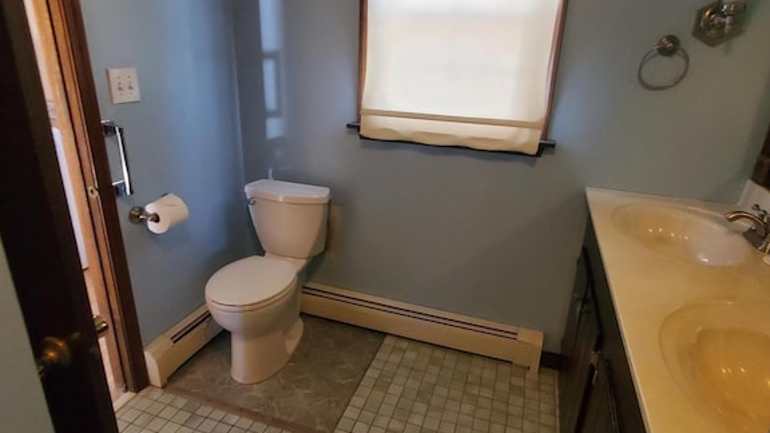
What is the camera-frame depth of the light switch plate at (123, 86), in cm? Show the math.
Edge pixels: (123, 67), (123, 104)
Actual size across the line of sight ≈ 13.7 cm
Size in the image = 104 - 67 = 37 px
Focal length ≈ 440 px
Distance from the camera = focal length * actual size / size in the image = 440 * 13.7 / 37 = 162.9 cm
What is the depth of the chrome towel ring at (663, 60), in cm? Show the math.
Edge pixels: (665, 35), (665, 91)
Actual size across the line of sight ≈ 20.7 cm
Size in the image = 91 - 35 = 56 px
Distance from the camera = focal length * actual size / size in the image = 440 * 20.7 / 56 = 162.6 cm
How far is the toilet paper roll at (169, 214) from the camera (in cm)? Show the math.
Edge pixels: (145, 225), (184, 202)
Actual size across the line of sight ≈ 18.7 cm
Size in the image = sqrt((184 - 145)^2 + (225 - 202)^2) = 45 px
Distance from the camera = focal length * actual size / size in the image = 440 * 18.7 / 45 = 182.8 cm
